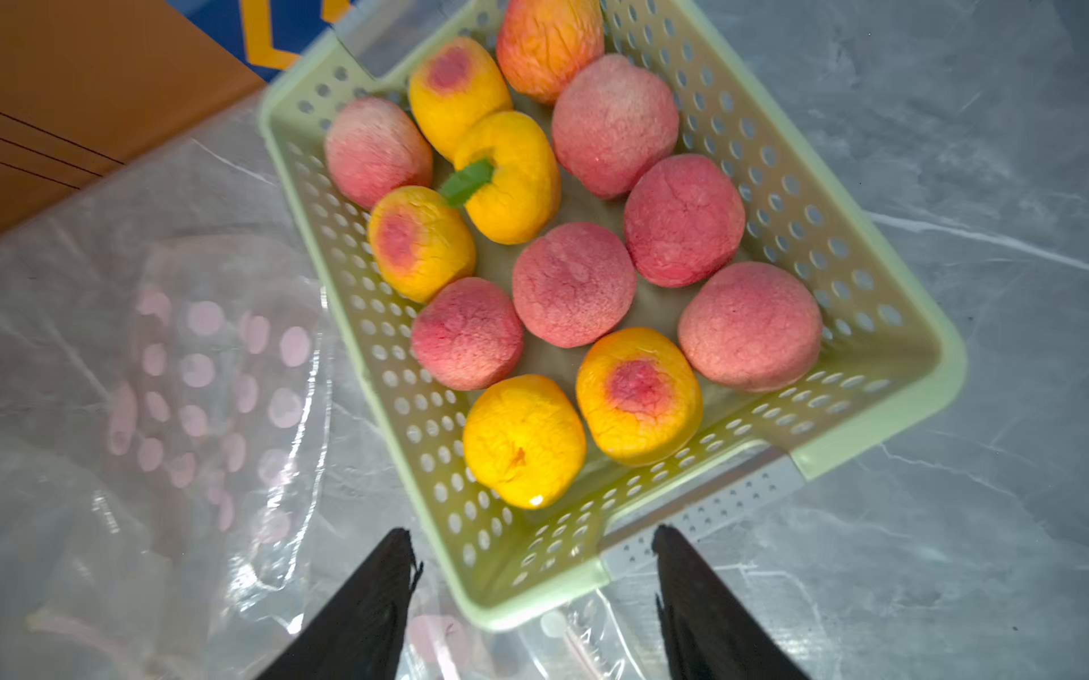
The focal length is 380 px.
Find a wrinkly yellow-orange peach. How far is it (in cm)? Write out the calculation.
Location: (637, 388)
Endpoints: (585, 418), (692, 372)
Size in pixels = √((692 - 585)² + (418 - 372)²) = 116 px
Physical size ≈ 5.5 cm
Distance from the camera = focal length × physical size / size in pixels = 380 × 5.5 / 116 = 18.0 cm
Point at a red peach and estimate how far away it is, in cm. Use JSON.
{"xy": [686, 208], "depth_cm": 17.9}
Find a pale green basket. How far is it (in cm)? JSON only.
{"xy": [519, 560], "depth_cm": 18.9}
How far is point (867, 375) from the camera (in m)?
0.149
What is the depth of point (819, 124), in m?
0.219
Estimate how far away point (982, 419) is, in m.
0.189
